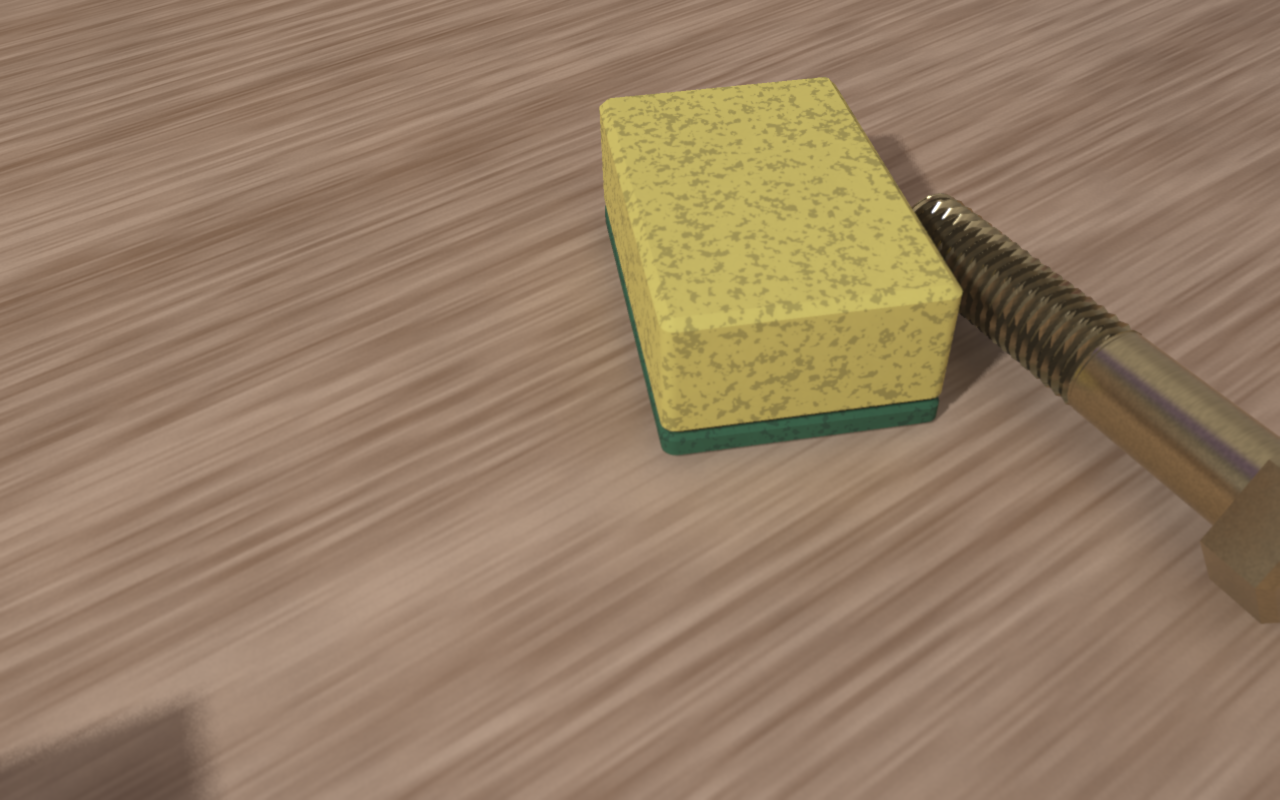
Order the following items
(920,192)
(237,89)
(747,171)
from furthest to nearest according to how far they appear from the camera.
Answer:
(237,89)
(920,192)
(747,171)

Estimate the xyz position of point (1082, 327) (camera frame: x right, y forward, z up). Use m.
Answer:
(0.087, 0.223, 0.014)

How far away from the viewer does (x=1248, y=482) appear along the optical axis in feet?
0.64

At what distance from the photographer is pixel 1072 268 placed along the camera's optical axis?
0.28 m

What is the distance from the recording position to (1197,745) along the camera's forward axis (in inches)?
7.18

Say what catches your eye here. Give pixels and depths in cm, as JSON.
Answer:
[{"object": "bolt", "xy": [1127, 397], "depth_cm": 21.2}]

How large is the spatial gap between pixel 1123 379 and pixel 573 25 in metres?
0.24

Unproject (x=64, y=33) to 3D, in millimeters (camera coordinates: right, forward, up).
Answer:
(-200, 393, 128)

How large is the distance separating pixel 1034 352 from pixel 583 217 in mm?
124

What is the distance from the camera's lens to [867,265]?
0.22 meters

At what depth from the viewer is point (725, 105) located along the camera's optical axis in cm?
27.0

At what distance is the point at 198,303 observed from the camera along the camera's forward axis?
276 millimetres

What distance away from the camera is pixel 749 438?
0.762 feet

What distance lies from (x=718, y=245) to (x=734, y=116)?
0.05m

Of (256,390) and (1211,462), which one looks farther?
(256,390)

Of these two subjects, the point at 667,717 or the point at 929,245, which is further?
the point at 929,245

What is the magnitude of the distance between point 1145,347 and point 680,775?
0.394 ft

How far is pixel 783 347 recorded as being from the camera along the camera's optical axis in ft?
0.71
